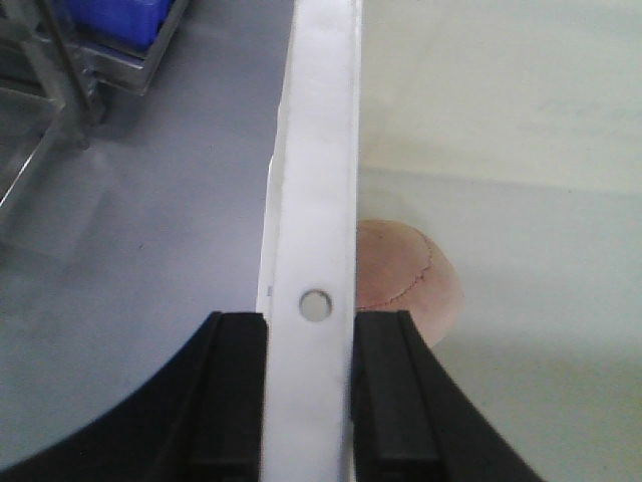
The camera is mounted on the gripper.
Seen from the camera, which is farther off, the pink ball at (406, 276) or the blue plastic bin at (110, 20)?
blue plastic bin

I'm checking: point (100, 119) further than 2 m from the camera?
No.

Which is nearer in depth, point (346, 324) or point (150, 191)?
point (346, 324)

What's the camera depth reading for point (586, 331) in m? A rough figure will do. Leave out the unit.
0.33

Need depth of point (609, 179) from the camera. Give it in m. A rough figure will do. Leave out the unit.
0.35

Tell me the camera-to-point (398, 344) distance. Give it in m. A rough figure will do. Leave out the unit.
0.09

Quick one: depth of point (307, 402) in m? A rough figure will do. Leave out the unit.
0.09

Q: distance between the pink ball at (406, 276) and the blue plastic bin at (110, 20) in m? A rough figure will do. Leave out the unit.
1.24

